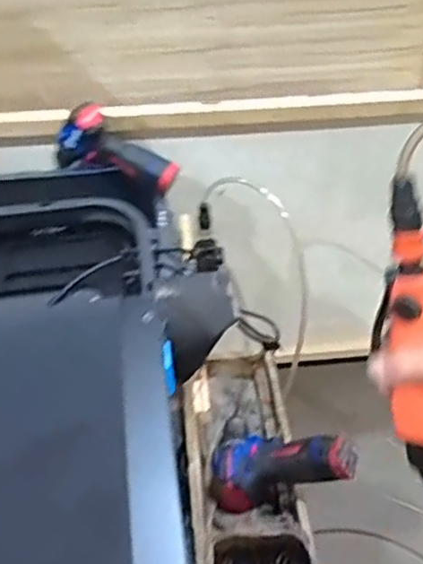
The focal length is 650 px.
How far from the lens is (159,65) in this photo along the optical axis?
1.626 meters

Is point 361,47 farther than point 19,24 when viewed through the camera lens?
Yes

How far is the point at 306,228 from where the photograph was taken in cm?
130.9

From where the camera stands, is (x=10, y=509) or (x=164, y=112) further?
(x=164, y=112)

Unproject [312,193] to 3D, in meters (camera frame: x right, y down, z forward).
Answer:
(0.193, -0.170, 1.231)

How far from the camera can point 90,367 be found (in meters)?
0.750

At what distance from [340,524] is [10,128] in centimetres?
102.8

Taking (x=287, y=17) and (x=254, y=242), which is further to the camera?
(x=287, y=17)

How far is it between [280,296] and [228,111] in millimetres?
474

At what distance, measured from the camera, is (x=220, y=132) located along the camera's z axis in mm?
1116

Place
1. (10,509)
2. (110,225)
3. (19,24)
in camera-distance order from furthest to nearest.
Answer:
(19,24)
(110,225)
(10,509)

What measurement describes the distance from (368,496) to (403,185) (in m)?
1.122

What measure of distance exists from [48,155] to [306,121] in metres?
0.445

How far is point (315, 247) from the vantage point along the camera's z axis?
1.348 m

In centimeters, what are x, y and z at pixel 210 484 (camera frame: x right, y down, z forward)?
(-0.1, 26.4, 88.9)

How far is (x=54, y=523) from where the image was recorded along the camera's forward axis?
716 mm

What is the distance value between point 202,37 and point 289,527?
120.2 centimetres

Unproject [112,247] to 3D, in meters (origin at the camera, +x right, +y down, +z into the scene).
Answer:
(-0.122, -0.043, 0.809)

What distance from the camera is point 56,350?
29.62 inches

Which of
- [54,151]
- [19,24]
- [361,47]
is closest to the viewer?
[54,151]

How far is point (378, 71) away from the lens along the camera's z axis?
5.525 feet

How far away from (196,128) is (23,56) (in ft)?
2.263

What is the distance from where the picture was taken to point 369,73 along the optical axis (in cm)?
169.7
